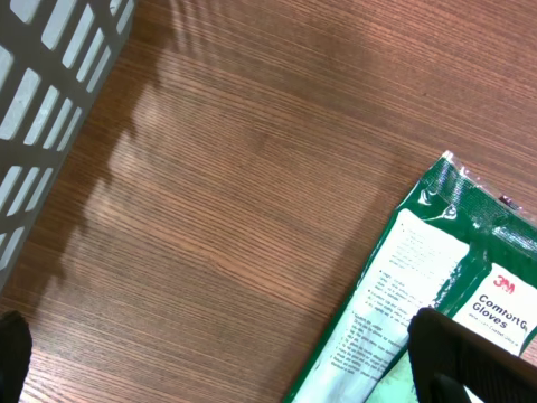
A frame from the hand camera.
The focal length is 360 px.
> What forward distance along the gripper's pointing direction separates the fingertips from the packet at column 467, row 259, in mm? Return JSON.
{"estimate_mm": 133}
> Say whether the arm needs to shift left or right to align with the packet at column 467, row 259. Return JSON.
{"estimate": "right"}
